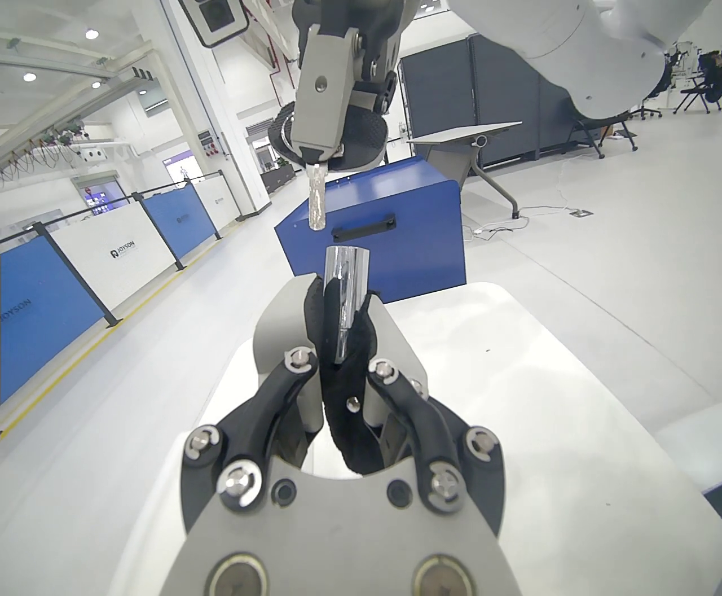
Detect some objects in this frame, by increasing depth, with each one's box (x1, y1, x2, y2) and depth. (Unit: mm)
1. blue box: [275, 156, 466, 303]; 565 mm
2. white barrier panel: [52, 202, 174, 309]; 3052 mm
3. dark gray partition: [468, 35, 540, 163]; 3133 mm
4. dark gray partition: [402, 40, 476, 137]; 3192 mm
5. dark gray partition: [539, 76, 585, 150]; 3304 mm
6. blue barrier panel: [144, 185, 215, 258]; 4206 mm
7. white barrier panel: [195, 176, 241, 230]; 5269 mm
8. dark gray partition: [261, 164, 296, 193]; 7246 mm

